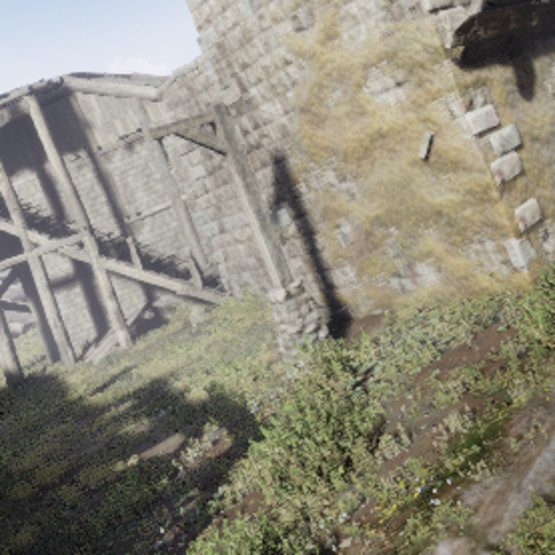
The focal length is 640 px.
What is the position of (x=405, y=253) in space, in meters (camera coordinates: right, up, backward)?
(2.38, 0.46, -11.71)

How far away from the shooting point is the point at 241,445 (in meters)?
11.3

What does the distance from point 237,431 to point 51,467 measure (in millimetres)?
4333

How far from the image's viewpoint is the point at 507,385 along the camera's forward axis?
7853 mm

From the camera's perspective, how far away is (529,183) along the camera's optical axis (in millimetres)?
10139

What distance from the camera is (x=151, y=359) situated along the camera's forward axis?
2097 cm

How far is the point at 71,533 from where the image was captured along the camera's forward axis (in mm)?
11000

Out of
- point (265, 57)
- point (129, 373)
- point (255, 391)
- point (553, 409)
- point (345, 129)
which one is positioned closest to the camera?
point (553, 409)

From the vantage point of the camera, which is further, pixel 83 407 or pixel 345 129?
pixel 83 407

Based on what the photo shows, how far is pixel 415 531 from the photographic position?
20.3 ft

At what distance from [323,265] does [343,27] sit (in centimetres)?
516

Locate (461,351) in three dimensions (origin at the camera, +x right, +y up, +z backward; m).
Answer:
(2.71, -1.05, -9.37)

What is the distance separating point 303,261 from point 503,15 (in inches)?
270

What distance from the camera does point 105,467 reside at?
499 inches

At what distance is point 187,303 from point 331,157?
587 inches

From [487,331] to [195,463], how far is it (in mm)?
5251

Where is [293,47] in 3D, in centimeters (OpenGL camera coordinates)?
(29, 437, -1170)

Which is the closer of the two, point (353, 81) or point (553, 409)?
point (553, 409)

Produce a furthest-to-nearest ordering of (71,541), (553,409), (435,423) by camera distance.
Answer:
(71,541)
(435,423)
(553,409)

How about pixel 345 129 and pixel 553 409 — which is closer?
pixel 553 409

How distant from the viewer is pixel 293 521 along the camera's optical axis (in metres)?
7.98

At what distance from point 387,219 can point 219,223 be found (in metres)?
8.03

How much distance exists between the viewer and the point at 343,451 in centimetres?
856
